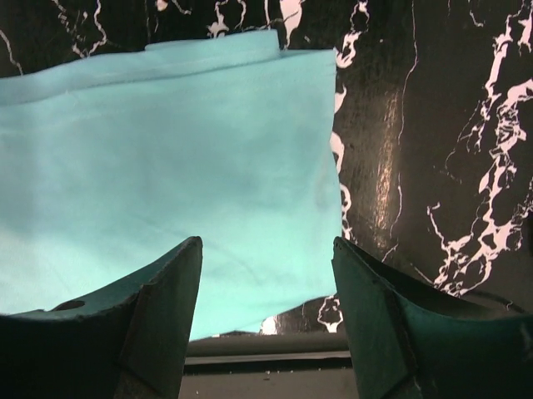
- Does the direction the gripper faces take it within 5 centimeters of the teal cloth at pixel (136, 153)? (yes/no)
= No
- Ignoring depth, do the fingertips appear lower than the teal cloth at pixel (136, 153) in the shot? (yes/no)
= Yes
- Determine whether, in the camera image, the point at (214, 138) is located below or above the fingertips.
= Above
